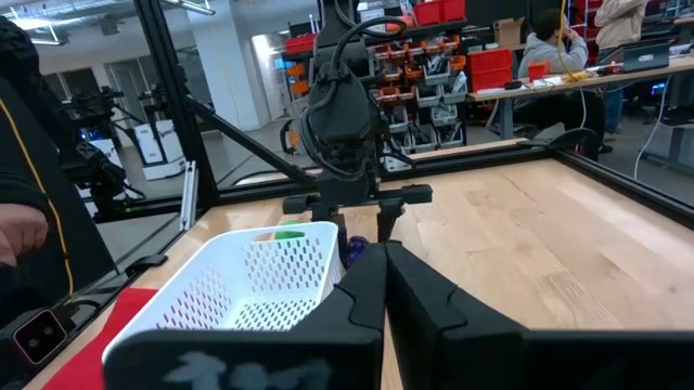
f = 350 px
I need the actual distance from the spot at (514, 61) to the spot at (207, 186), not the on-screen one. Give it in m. It comes to 2.03 m.
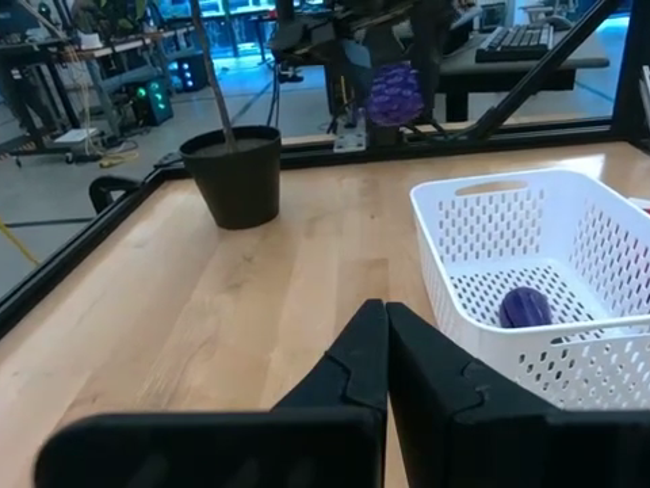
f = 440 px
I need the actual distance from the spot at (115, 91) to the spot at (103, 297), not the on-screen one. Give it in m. It comes to 4.68 m.
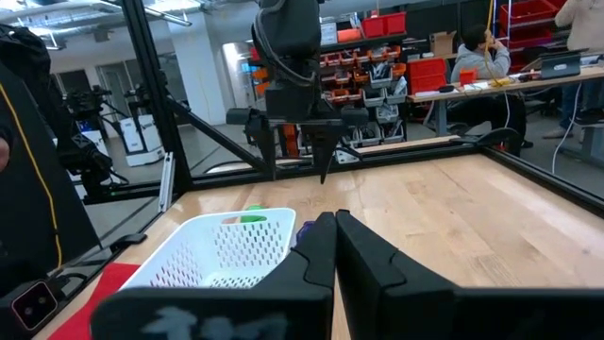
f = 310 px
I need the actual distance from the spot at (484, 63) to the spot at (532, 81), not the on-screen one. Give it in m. It comes to 0.32 m.
